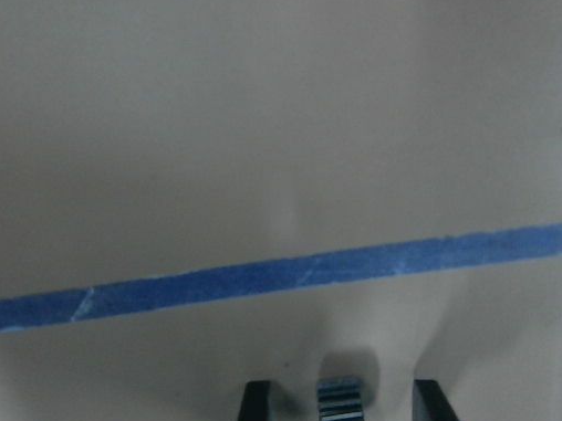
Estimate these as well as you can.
Prompt: closer to camera: the point at (257,155) or the point at (214,414)? Return JSON.
Response: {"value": "point at (257,155)"}

Prompt: closer to camera: the point at (312,101) or the point at (475,355)? Return JSON.
Response: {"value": "point at (312,101)"}

Prompt: Quick one: depth of the point at (300,292) (centimeters)? Return JSON.
Response: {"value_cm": 14.2}

Prompt: If I'm looking through this camera, how far away is the point at (212,243) (centimeters)? Return JSON.
Response: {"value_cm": 13.7}

